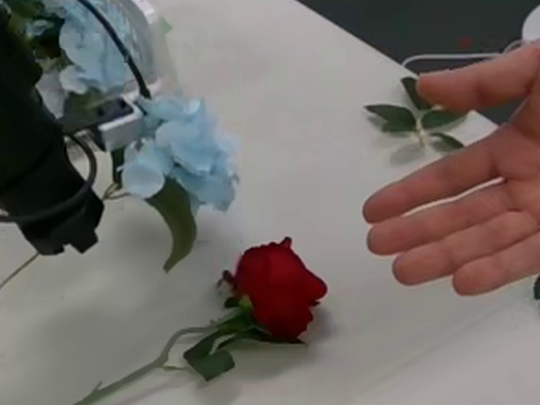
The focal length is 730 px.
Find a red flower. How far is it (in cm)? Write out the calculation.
Position in the image: (282, 294)
Opposite edges: (249, 249), (309, 325)
Apparent size = √((309 - 249)² + (325 - 249)²) = 97 px
Physical size ≈ 7.9 cm
Distance = focal length · physical size / apparent size = 730 · 7.9 / 97 = 59.5 cm
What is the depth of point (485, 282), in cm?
34.9
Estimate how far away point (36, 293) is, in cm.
70.3
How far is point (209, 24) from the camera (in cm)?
103.5
